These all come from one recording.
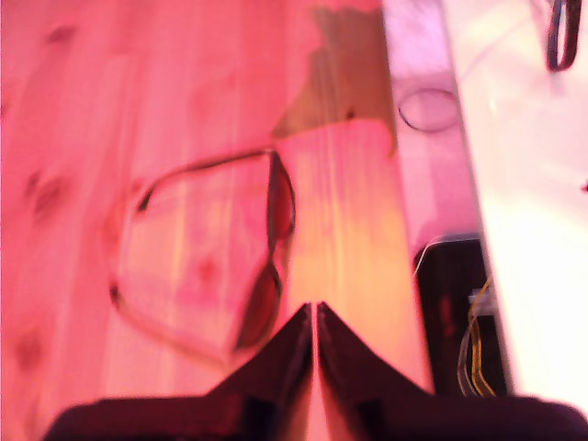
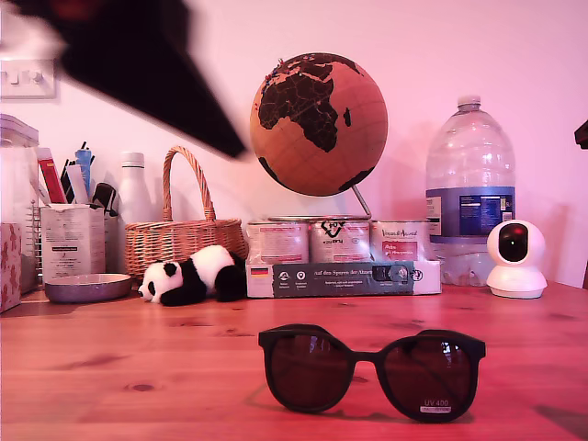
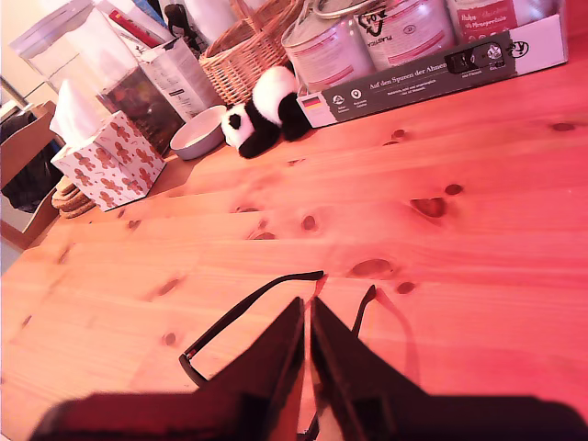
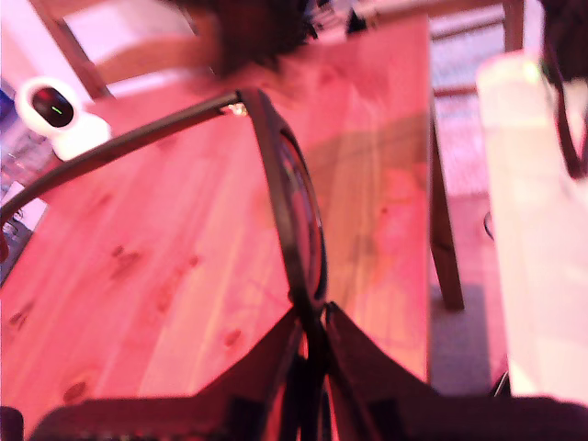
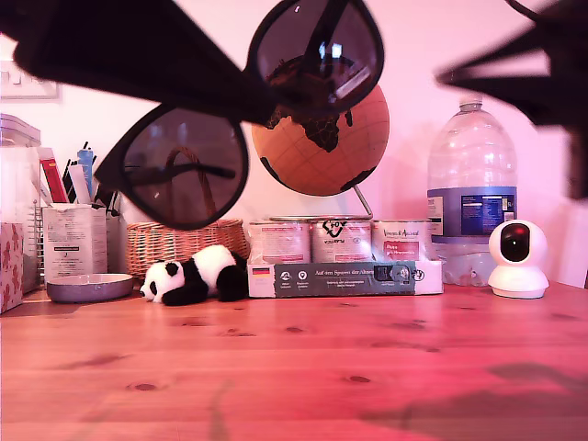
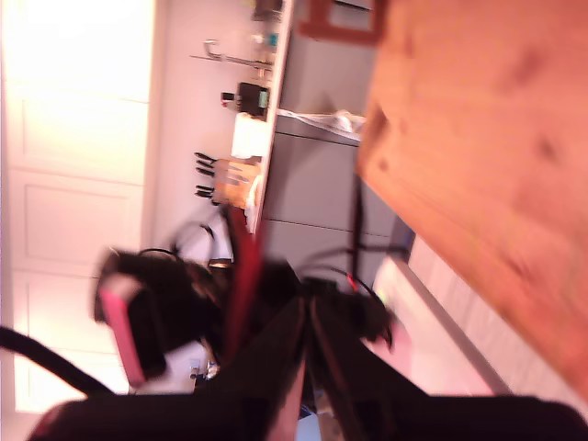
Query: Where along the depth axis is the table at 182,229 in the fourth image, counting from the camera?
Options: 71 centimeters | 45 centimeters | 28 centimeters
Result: 45 centimeters
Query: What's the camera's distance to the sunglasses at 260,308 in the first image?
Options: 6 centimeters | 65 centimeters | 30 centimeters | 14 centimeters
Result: 30 centimeters
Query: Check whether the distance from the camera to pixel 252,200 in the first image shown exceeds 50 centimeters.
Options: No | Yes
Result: No
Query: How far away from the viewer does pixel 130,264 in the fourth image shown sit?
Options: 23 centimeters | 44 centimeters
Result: 44 centimeters
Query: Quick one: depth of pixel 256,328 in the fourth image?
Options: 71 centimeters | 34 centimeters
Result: 34 centimeters
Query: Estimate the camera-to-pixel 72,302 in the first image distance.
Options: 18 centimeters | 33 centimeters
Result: 33 centimeters
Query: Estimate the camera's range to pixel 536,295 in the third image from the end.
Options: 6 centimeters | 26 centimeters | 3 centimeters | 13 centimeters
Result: 26 centimeters
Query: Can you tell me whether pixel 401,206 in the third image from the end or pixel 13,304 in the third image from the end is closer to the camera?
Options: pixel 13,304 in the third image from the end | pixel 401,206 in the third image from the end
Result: pixel 401,206 in the third image from the end
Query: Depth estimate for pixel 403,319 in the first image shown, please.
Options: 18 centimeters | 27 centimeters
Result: 27 centimeters
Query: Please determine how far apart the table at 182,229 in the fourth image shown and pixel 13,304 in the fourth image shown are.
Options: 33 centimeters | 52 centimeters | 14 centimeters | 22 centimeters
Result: 22 centimeters
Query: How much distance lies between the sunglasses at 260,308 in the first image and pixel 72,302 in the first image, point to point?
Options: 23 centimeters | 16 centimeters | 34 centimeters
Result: 16 centimeters
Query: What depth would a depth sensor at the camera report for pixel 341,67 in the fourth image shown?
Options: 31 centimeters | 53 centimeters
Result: 53 centimeters
